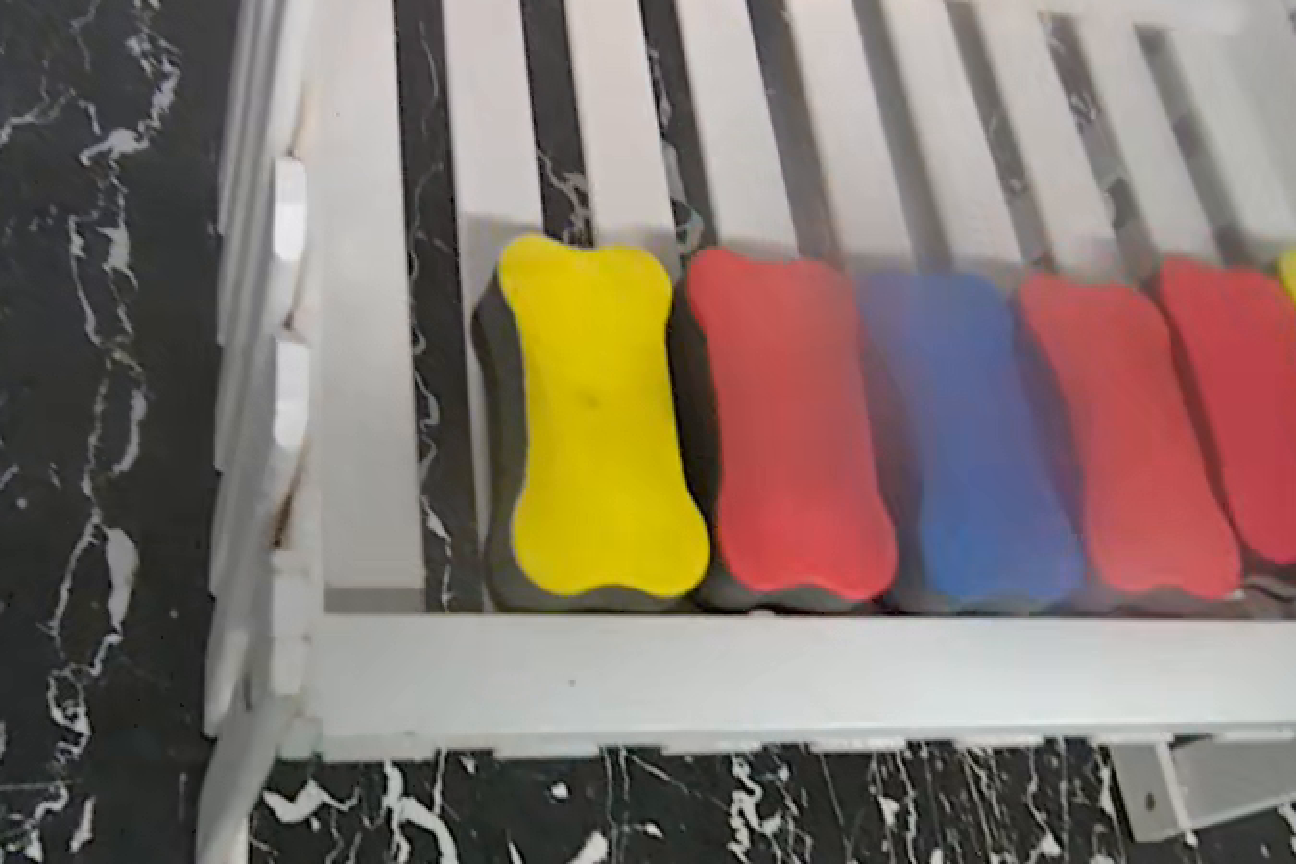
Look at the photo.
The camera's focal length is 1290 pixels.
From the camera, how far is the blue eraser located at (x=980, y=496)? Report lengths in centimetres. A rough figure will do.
25 centimetres or so.
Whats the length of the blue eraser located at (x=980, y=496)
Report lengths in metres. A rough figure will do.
Around 0.07 metres, longest side.
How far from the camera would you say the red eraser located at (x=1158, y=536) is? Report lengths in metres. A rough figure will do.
It's roughly 0.26 metres from the lens.
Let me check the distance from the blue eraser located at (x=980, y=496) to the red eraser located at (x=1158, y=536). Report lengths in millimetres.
It's about 41 millimetres.
